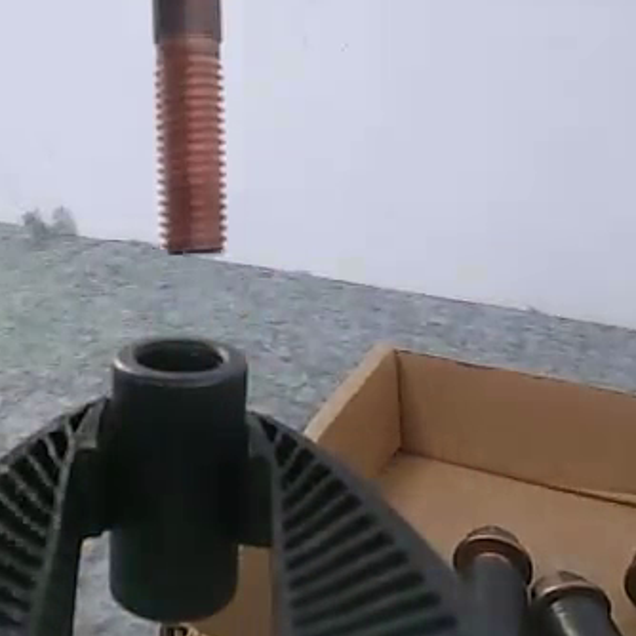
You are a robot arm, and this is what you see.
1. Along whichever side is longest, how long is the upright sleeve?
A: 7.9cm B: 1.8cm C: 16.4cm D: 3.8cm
D
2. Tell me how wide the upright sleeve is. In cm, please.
1.8cm
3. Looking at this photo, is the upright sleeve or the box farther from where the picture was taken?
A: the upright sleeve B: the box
B
